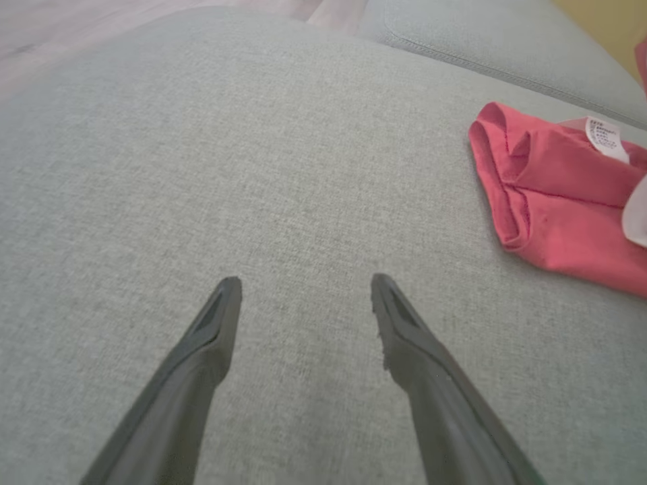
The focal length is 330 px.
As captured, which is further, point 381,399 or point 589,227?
point 589,227

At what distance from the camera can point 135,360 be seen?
118 mm

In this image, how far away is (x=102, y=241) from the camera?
142 mm

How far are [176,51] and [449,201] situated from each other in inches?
9.59

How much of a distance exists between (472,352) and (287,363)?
0.266ft

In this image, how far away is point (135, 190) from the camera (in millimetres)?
161

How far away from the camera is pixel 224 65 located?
257 millimetres

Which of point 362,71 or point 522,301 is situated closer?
point 522,301

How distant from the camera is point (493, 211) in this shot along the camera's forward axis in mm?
193

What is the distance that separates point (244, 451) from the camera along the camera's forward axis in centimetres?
11.0

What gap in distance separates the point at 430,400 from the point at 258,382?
7.5 centimetres

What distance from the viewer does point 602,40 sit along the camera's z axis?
0.872 m

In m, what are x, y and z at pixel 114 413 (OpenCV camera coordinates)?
(-0.073, 0.060, 0.107)

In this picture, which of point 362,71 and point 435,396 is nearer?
point 435,396

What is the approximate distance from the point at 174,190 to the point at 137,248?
0.037m

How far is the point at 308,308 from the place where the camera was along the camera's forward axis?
14.2 centimetres

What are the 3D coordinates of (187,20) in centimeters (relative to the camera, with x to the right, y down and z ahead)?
(-13.5, -22.1, 32.3)
